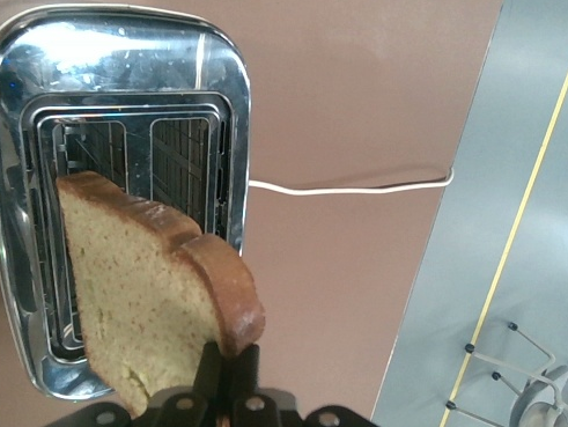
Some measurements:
Does pixel (x=258, y=278) or pixel (x=187, y=242) sit farther from the camera? -> The more distant is pixel (x=258, y=278).
At what distance from the camera does pixel (x=225, y=140) appear in cm? -> It's about 28.6 cm away.
Report the point-to-point distance between the brown bread @ (x=150, y=300) and pixel (x=225, y=140). I need it in cm. -> Approximately 14.2 cm.
The brown bread @ (x=150, y=300) is it farther from camera than pixel (x=273, y=71)? Yes or no? -> No
Pixel (x=19, y=252) and pixel (x=257, y=192): which of them is farther from the lens? -> Pixel (x=257, y=192) is more distant.
